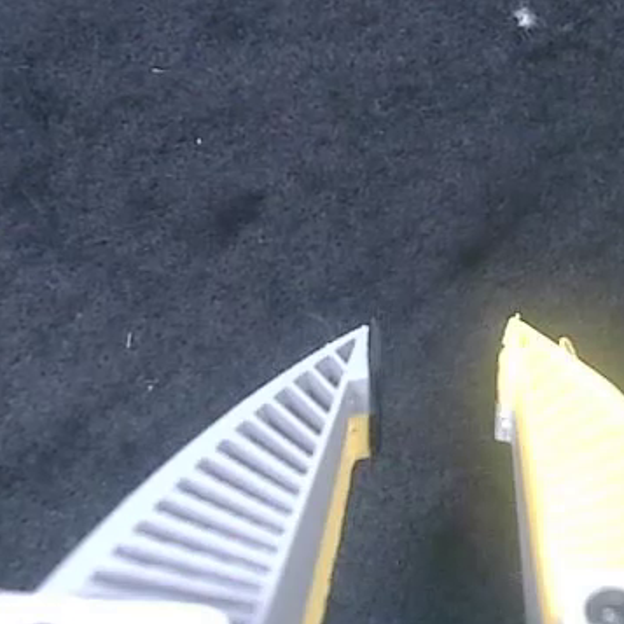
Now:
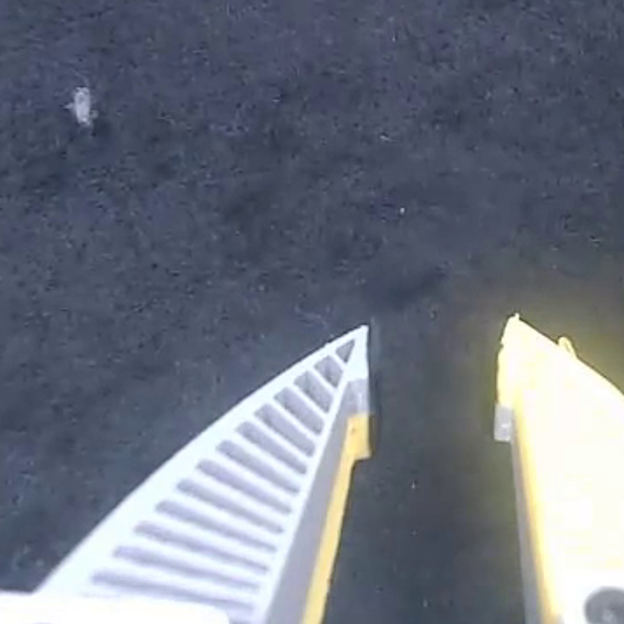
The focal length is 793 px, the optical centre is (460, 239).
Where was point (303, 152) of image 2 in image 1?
[70, 112]
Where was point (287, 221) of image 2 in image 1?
[73, 189]
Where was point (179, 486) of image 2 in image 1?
on the gripper
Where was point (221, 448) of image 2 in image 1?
on the gripper
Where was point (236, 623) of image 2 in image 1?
on the gripper
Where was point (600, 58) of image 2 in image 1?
out of view
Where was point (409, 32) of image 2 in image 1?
out of view
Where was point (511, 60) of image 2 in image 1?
out of view
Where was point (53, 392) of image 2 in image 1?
out of view
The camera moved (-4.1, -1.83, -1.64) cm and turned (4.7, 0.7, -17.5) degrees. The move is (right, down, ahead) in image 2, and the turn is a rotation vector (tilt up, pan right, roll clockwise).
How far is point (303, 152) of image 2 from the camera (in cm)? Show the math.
Match in image 1: (70, 112)
Lens distortion: small
Corrected for the turn = (70, 112) rotated by (-4.7, -0.7, 17.5) degrees = (110, 65)
Shift in x = 110 - 303 = -193 px
Pixels from centre = 110 - 460 = -350 px
Depth = (focal length * move right - pixels from centre * move ahead) / shift = (793 * (-4.1) - (-350) * (-1.64)) / (-193) = (-3251.3 - 574) / (-193) = -3825.3 / (-193) = 19.8 cm
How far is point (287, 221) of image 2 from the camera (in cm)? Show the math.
Match in image 1: (73, 189)
Lens distortion: small
Corrected for the turn = (73, 189) rotated by (-4.7, -0.7, 17.5) degrees = (87, 138)
Shift in x = 87 - 287 = -200 px
Pixels from centre = 87 - 460 = -373 px
Depth = (focal length * move right - pixels from centre * move ahead) / shift = (793 * (-4.1) - (-373) * (-1.64)) / (-200) = (-3251.3 - 611.72) / (-200) = -3863.02 / (-200) = 19.3 cm
